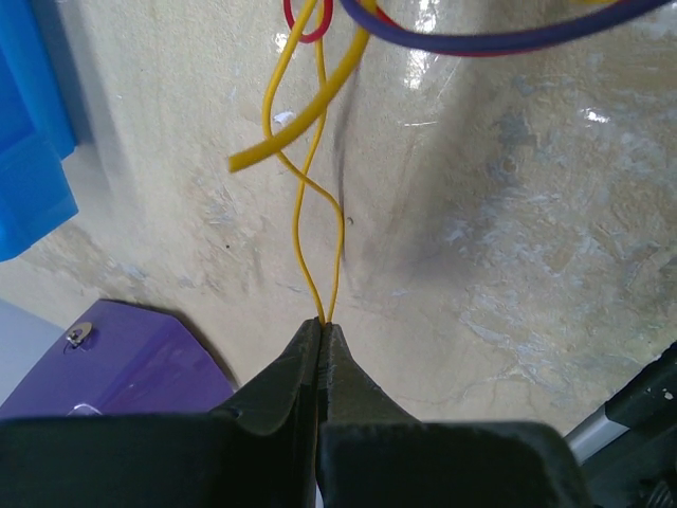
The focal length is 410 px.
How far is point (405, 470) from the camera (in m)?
0.03
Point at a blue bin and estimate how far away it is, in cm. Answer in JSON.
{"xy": [36, 134], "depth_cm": 15.0}
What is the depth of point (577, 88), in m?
0.10
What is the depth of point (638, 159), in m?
0.10
